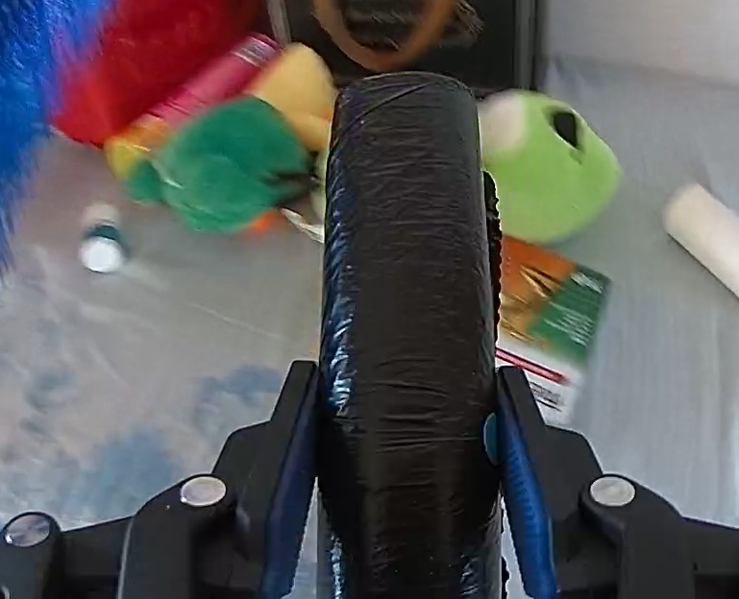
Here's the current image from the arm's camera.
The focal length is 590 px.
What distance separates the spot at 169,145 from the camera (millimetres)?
437 millimetres
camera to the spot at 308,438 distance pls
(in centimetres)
10.4 centimetres
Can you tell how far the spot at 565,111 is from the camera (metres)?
0.363 metres
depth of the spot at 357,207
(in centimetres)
12.0 centimetres
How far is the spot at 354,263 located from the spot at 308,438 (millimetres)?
35 millimetres
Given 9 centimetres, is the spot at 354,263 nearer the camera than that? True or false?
false
